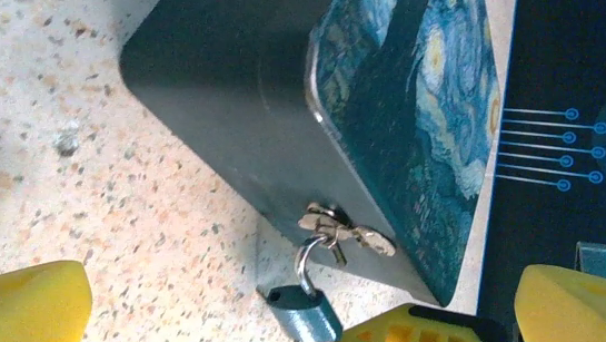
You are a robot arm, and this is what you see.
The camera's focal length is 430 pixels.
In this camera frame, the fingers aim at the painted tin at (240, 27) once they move up.
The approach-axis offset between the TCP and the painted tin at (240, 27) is 4 centimeters.
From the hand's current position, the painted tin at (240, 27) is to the left.
